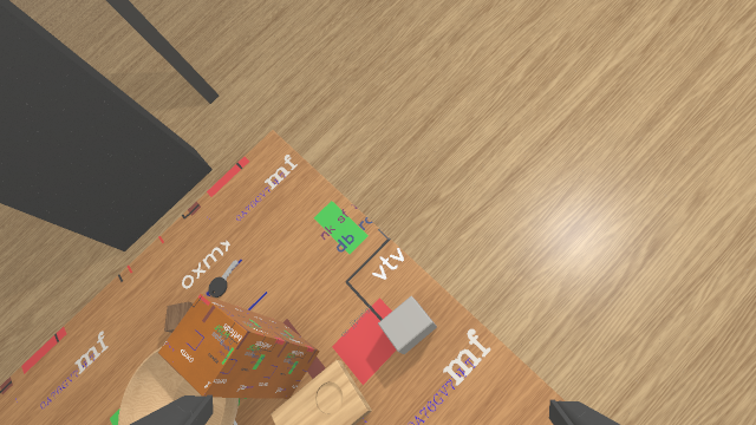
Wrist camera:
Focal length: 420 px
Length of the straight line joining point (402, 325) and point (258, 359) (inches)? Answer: 5.9
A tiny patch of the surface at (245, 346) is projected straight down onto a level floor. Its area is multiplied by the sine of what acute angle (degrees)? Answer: 1
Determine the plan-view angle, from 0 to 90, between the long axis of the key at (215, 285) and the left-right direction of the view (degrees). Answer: 64
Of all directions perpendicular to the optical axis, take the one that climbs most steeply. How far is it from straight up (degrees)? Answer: 61
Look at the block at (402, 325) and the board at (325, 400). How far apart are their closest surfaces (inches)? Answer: 2.5
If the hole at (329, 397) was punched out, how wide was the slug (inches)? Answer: 1.3
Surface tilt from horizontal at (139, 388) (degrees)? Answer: 80
